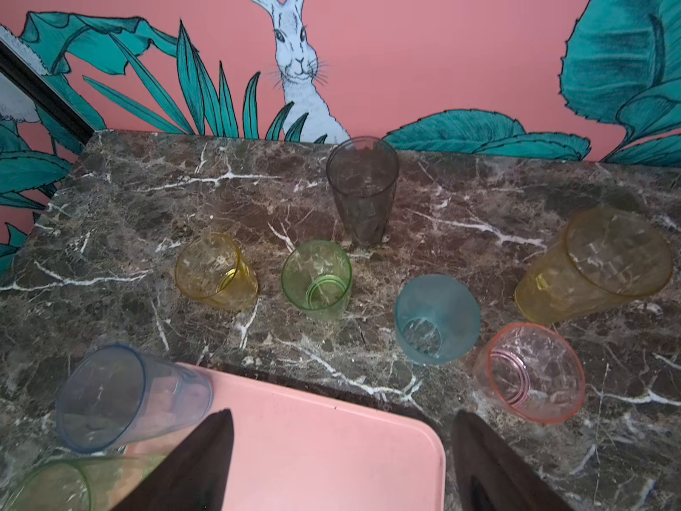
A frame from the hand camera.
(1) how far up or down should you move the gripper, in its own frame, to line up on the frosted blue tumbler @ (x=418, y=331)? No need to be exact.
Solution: 16 cm down
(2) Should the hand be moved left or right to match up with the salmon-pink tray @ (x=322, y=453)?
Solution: left
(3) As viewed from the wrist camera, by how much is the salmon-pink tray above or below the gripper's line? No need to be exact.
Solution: 25 cm down
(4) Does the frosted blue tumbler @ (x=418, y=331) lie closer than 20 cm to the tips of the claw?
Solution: no
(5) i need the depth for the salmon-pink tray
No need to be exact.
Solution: 34 cm
